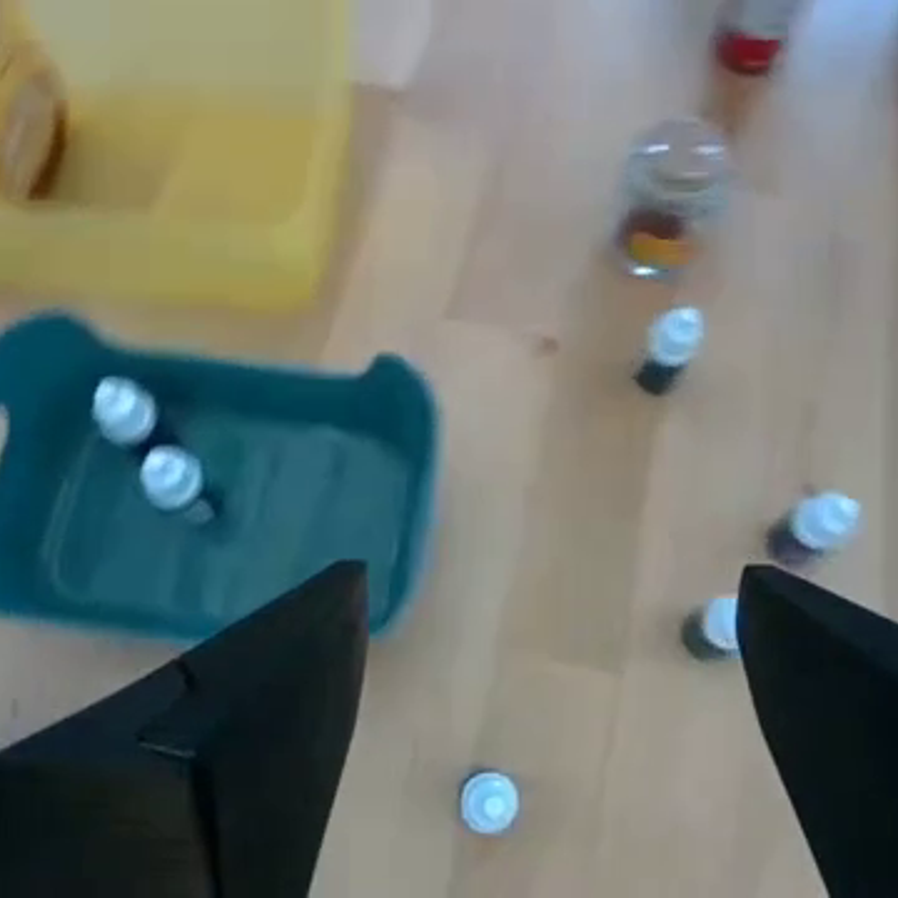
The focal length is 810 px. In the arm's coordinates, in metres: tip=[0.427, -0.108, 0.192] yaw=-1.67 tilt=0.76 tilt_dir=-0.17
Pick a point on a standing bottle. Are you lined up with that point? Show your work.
Standing bottle: at (487, 804)
Going straight down, the gripper lands at: (471, 729)
Offset right in the picture: about 0.002 m
Offset up in the picture: about -0.025 m
Picture right, in the arm's axes = (cos(yaw), sin(yaw)) = (cos(-1.67), sin(-1.67)) = (-0.099, -0.995)
Picture up, in the arm's axes = (-sin(yaw), cos(yaw)) = (0.995, -0.099)
Move = offset right * picture right + offset up * picture up = 0.002 * (-0.099, -0.995) + (-0.025) * (0.995, -0.099) = (-0.025, 0.000) m
New position = tip + move = (0.427, -0.108) + (-0.025, 0.000) = (0.402, -0.108) m
Distance to move = sqrt((-0.025)^2 + 0.000^2) = 0.025 m
Lined up (within 0.02 m)? 0.025 >= 0.02, so no
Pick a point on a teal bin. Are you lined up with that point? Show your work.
Teal bin: at (295, 500)
Going straight down, the gripper lands at: (471, 729)
Offset right in the picture: about -0.068 m
Offset up in the picture: about 0.084 m
Picture right, in the arm's axes = (cos(yaw), sin(yaw)) = (cos(-1.67), sin(-1.67)) = (-0.099, -0.995)
Picture up, in the arm's axes = (-sin(yaw), cos(yaw)) = (0.995, -0.099)
Move = offset right * picture right + offset up * picture up = -0.068 * (-0.099, -0.995) + 0.084 * (0.995, -0.099) = (0.090, 0.059) m
New position = tip + move = (0.427, -0.108) + (0.090, 0.059) = (0.517, -0.049) m
Distance to move = sqrt(0.090^2 + 0.059^2) = 0.108 m
Lined up (within 0.02 m)? 0.108 >= 0.02, so no
